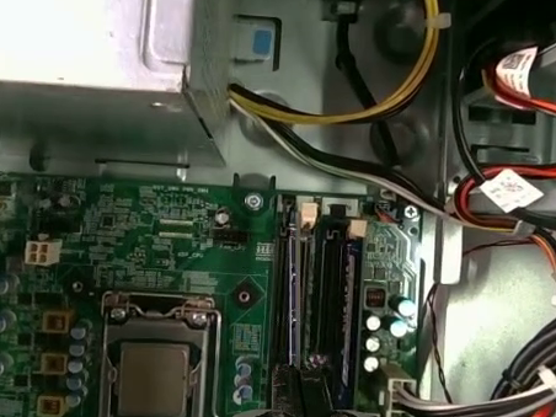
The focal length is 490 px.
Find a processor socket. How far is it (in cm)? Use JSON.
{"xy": [154, 379], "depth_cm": 21.3}
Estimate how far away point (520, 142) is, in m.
0.235
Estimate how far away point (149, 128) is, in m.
0.124
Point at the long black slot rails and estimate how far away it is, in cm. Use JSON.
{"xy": [331, 287], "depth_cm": 21.3}
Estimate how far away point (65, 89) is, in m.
0.085
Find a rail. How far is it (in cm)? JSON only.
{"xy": [295, 287], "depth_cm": 21.8}
